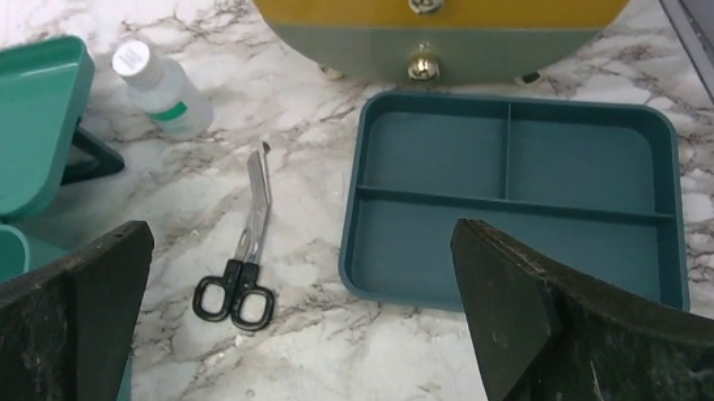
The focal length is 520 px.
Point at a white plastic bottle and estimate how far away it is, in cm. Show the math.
Pixel: (162, 92)
Edge pixels: (142, 108), (182, 69)
Span in the image = √((182 − 142)² + (108 − 69)²) = 56 px
True span ≈ 4.2 cm
Depth = focal length × true span ÷ span in the image = 520 × 4.2 ÷ 56 = 39.0 cm
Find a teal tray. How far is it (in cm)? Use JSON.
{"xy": [576, 178], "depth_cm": 37.1}
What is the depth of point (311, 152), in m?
0.416
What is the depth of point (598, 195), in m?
0.364
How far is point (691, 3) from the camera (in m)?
0.449
